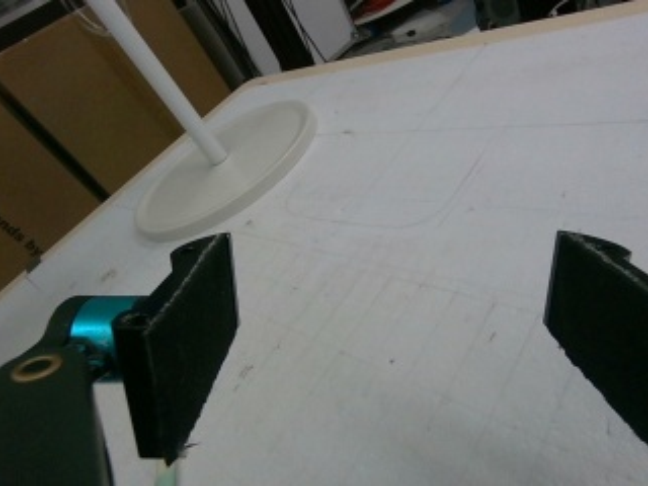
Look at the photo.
* **depth at pixel (203, 67):** 2.021 m
* **far object pixel (397, 282) vs pixel (549, 420):** pixel (397, 282)
* **range offset pixel (148, 142) behind pixel (480, 37):** 1.540 m
